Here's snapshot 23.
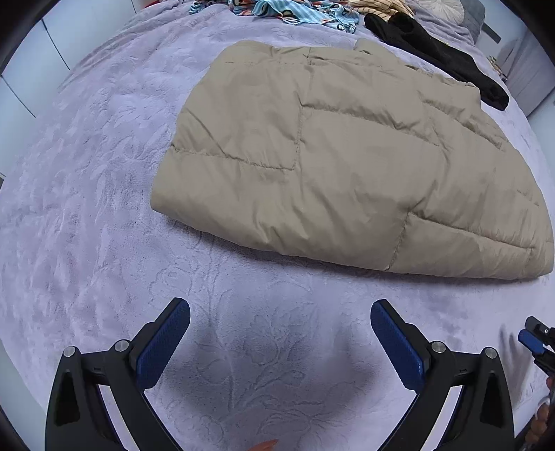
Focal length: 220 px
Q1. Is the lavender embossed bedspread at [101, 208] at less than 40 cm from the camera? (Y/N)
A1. Y

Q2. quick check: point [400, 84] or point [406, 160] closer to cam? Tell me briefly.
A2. Point [406, 160] is nearer the lens.

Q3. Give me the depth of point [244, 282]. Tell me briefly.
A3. Looks like 16.3 cm.

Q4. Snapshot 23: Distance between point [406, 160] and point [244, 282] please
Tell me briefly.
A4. Approximately 15.2 cm.

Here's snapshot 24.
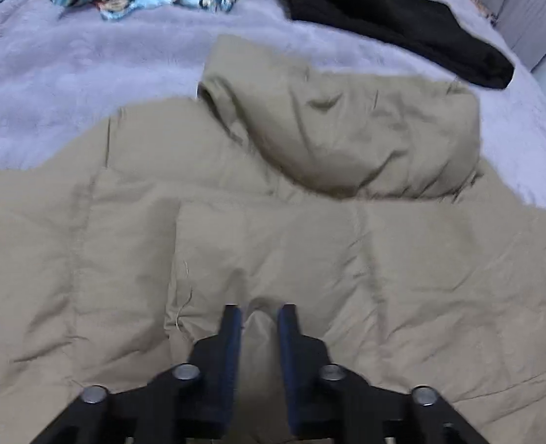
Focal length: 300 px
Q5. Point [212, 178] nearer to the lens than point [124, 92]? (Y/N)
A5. Y

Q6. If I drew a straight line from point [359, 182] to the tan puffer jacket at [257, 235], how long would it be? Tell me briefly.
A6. I get 8.2 cm.

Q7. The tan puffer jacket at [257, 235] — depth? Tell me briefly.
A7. Somewhere near 14.4 cm.

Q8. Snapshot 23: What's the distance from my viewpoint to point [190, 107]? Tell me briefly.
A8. Estimated at 17.0 cm.

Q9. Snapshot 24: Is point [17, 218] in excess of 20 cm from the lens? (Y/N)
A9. N

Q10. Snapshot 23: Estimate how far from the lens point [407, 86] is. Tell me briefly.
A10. Estimated at 15.1 cm.

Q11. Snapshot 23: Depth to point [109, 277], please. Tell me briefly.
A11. Estimated at 15.0 cm.

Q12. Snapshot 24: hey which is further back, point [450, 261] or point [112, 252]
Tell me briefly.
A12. Point [450, 261] is farther.

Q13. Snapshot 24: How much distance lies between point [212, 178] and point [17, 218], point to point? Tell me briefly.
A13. Roughly 10.6 cm in a straight line.

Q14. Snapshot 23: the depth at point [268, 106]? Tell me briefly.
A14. Its depth is about 15.9 cm.

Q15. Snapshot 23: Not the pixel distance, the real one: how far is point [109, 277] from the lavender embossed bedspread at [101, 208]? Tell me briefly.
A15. Looks like 8.1 cm.

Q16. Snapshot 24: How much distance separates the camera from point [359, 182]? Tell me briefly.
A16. It's roughly 18.7 cm from the lens.

